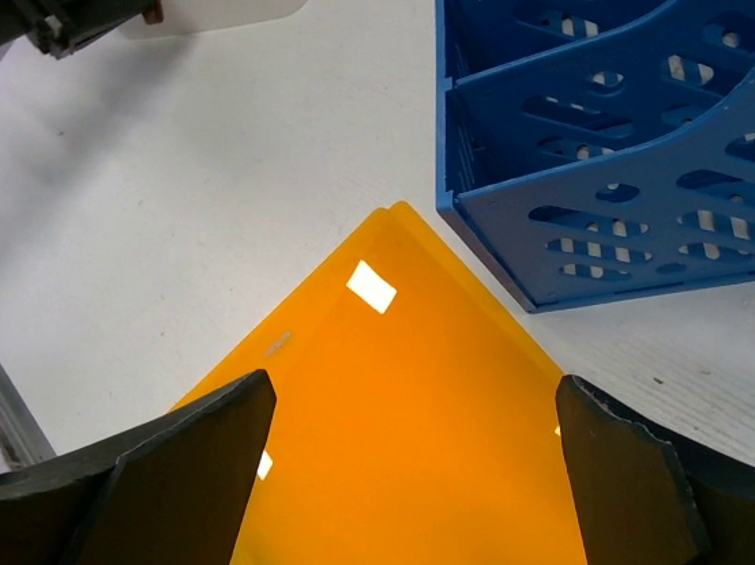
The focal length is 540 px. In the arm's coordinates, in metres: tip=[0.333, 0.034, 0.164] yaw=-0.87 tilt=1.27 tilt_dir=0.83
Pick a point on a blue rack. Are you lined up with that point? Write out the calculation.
Blue rack: pixel (656, 143)
Spot straight below the gripper: (532, 451)
Error right in the image ≈ 0.073 m
Error up in the image ≈ 0.074 m
Image right, in the arm's axes = (cos(yaw), sin(yaw)) = (cos(-0.87), sin(-0.87)) = (0.645, -0.764)
Image up, in the arm's axes = (-sin(yaw), cos(yaw)) = (0.764, 0.645)
Move = error right × image right + error up × image up = 0.073 × (0.645, -0.764) + 0.074 × (0.764, 0.645) = (0.104, -0.008) m
New position = tip + move = (0.333, 0.034) + (0.104, -0.008) = (0.437, 0.026) m
Length of the move = √(0.104² + (-0.008)²) = 0.104 m
Lined up (within 0.02 m)? 0.104 ≥ 0.02, so no
